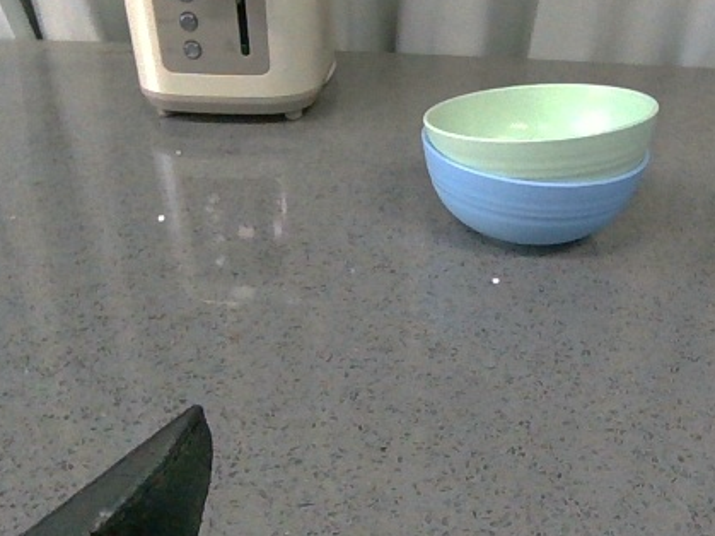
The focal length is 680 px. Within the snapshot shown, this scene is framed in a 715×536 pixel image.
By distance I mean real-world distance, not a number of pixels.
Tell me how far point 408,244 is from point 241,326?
118mm

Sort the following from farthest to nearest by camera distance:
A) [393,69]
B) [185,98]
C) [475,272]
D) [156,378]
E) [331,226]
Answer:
[393,69] → [185,98] → [331,226] → [475,272] → [156,378]

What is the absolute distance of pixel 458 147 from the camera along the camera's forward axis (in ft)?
1.185

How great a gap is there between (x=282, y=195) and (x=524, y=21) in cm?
46.5

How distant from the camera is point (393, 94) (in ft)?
2.184

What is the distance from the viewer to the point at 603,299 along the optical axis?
35.7 centimetres

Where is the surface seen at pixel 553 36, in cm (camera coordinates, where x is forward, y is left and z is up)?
(77.4, -22.7, 26.7)

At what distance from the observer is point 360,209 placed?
452 mm

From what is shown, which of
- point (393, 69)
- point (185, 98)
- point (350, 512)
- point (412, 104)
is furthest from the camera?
point (393, 69)

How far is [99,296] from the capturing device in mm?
367

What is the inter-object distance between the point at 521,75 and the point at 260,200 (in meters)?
0.390

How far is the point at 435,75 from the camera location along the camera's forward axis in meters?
0.721

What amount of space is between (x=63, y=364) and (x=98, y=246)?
0.369 feet

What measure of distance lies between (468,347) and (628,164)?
0.139m

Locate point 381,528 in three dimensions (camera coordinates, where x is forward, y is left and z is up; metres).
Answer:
(0.236, -0.008, -0.091)

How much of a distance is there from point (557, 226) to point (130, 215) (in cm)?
26.4

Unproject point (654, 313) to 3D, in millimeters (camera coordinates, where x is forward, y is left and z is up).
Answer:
(345, -157, -24)

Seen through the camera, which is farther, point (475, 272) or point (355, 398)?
point (475, 272)

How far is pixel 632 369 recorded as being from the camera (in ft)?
1.004

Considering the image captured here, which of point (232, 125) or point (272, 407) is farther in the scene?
point (232, 125)

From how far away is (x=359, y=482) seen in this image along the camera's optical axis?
0.834ft

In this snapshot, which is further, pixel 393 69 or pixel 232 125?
pixel 393 69

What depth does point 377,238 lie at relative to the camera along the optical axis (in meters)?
0.417
